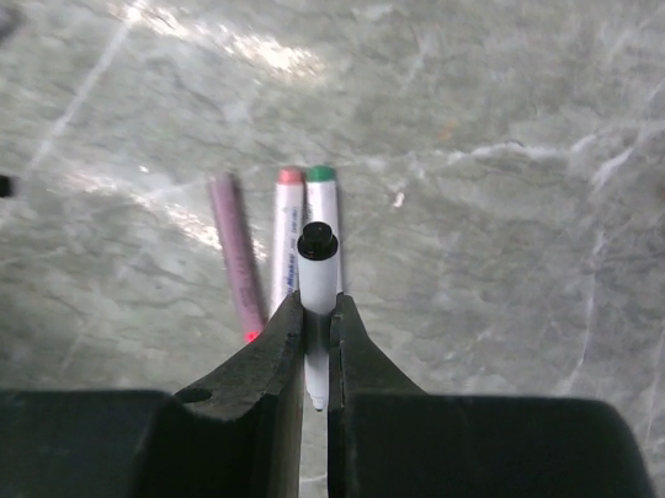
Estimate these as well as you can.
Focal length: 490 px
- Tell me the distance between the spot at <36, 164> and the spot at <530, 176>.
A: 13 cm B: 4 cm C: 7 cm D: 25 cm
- D
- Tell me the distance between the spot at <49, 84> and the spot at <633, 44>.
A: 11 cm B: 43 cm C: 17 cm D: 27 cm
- D
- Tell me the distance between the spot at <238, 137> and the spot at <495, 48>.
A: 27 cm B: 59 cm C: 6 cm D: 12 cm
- D
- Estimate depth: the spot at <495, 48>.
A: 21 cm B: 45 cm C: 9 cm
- A
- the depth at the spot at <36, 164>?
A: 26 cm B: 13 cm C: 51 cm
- A
